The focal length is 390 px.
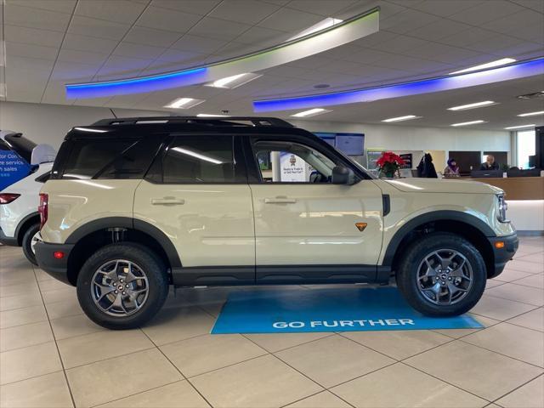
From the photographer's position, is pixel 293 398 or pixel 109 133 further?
pixel 109 133

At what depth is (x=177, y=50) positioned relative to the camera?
6.53 meters

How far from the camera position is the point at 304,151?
3.38m

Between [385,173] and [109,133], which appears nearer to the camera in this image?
[109,133]

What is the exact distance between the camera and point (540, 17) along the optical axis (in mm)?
5430

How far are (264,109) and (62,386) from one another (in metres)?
10.2

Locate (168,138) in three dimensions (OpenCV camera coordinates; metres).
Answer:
(-0.85, -0.54, 3.22)

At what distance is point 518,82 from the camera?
8.73 metres

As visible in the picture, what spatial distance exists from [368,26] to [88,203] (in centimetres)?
434

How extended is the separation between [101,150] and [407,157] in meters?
13.3

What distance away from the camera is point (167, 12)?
5.00 m

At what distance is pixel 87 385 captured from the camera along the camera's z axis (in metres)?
2.35

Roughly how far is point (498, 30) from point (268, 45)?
350 cm

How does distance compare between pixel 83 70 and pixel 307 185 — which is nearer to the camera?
pixel 307 185

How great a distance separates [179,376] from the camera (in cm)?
242

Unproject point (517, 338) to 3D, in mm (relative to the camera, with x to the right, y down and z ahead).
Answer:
(1769, 972, 2836)

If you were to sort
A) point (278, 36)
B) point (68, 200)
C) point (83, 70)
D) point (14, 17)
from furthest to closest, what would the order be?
point (83, 70)
point (278, 36)
point (14, 17)
point (68, 200)

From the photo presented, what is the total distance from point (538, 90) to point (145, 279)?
10813 millimetres

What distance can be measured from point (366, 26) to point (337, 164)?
10.3ft

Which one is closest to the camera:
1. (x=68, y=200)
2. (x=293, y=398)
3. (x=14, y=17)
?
(x=293, y=398)

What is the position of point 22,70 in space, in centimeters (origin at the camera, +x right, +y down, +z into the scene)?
(-468, -251, 738)

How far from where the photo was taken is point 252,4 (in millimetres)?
4812

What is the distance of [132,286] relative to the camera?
3.15m
